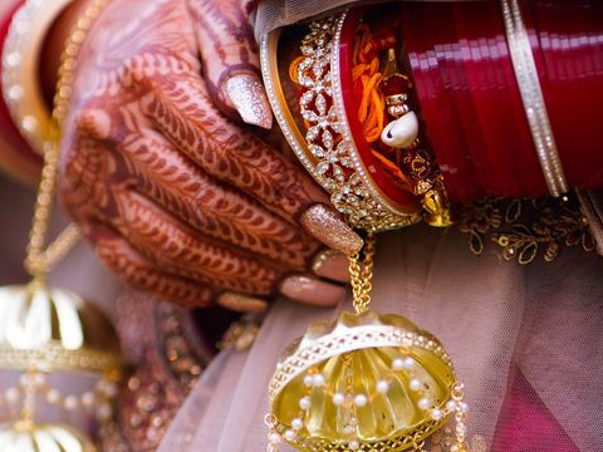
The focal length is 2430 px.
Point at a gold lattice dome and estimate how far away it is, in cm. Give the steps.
Location: (362, 387)
Opposite edges: (270, 406), (452, 368)
Apparent size = √((452 − 270)² + (406 − 368)²) = 186 px
Real size ≈ 5.7 cm
Distance = focal length × real size / apparent size = 2430 × 5.7 / 186 = 74.5 cm
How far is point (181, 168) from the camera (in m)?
0.761
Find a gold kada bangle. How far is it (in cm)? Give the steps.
Location: (328, 127)
Opposite edges: (278, 33), (371, 232)
Apparent size = √((371 − 278)² + (232 − 33)²) = 220 px
Real size ≈ 6.6 cm
Distance = focal length × real size / apparent size = 2430 × 6.6 / 220 = 72.9 cm
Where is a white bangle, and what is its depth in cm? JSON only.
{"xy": [532, 96], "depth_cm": 70.2}
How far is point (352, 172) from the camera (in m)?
0.731
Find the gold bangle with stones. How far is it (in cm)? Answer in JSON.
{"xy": [42, 21], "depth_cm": 87.5}
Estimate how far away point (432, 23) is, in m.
0.713
